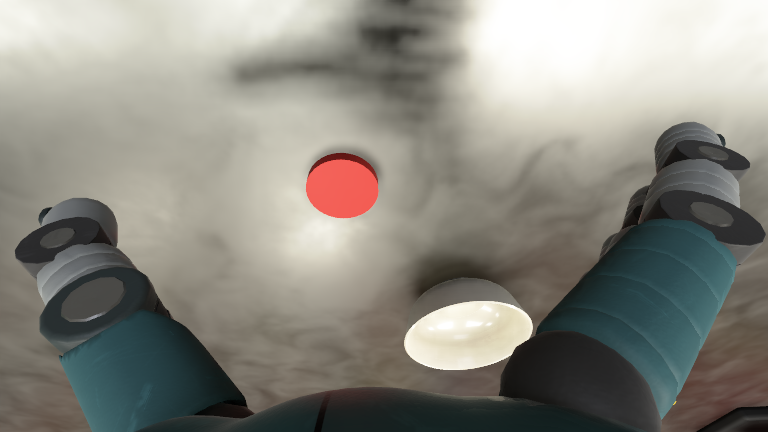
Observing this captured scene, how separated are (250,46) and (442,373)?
1.423 feet

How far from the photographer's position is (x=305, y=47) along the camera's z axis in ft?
0.634

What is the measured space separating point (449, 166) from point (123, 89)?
21.0 cm

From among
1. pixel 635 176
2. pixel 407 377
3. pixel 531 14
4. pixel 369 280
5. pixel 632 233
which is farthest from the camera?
pixel 407 377

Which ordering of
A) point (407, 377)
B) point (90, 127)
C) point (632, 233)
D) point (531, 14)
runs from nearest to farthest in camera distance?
point (632, 233) < point (531, 14) < point (90, 127) < point (407, 377)

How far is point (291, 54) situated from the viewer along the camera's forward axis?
19.5 cm

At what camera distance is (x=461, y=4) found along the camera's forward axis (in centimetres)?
18.3

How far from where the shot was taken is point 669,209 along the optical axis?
0.227ft

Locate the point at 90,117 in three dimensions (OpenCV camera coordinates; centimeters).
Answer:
(-18.2, -6.1, 21.3)

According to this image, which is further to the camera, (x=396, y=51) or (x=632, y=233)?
(x=396, y=51)

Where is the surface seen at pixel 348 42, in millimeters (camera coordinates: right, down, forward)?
(-20, -97, 193)

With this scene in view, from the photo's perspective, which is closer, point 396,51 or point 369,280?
point 396,51

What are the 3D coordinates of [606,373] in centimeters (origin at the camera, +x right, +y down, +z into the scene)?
(2.8, 1.9, 4.2)

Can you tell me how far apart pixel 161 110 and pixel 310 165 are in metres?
0.096

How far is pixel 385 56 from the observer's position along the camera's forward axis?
19.8cm

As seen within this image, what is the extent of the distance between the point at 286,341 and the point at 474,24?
0.357 meters

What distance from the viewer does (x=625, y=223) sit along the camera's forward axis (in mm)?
111

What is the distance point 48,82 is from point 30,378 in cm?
42.2

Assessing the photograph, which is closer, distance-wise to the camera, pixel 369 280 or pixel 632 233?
pixel 632 233

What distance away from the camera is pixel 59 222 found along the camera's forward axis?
0.355 feet

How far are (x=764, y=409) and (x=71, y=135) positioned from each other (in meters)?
0.999

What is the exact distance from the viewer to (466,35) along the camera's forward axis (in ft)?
0.633

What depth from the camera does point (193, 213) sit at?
0.871ft
